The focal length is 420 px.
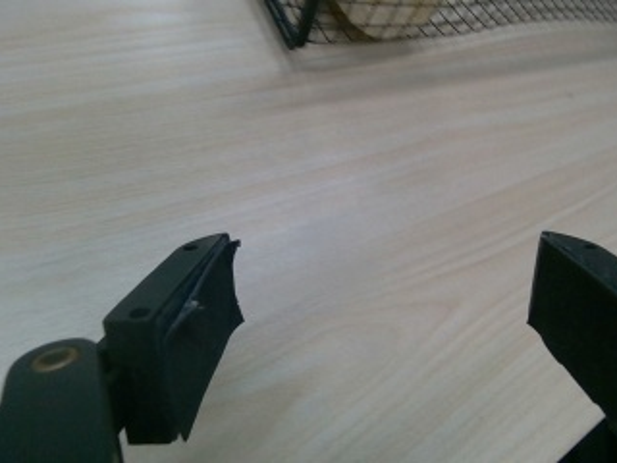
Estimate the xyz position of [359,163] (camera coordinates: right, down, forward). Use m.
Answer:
(0.024, -0.031, 0.190)

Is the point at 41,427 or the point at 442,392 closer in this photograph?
the point at 41,427

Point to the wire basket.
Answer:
(473, 20)

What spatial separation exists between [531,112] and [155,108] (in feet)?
0.681

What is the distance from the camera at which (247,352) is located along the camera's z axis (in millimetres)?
145

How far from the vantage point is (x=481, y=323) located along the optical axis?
0.173m

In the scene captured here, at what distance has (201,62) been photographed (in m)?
0.187

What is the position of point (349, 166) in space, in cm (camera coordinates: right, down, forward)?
(1.9, -2.9, 18.8)

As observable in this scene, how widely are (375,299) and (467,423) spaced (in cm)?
5.8

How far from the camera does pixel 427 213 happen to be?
0.189 m

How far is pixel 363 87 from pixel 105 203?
130 millimetres

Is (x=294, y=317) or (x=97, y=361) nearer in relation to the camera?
(x=97, y=361)

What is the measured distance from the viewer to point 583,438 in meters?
0.162

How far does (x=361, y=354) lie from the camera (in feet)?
0.506

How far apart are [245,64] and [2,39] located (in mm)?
90

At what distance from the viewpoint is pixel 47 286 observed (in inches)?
5.37

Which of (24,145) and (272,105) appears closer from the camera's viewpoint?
(24,145)

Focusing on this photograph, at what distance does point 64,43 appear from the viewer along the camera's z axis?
0.173 meters
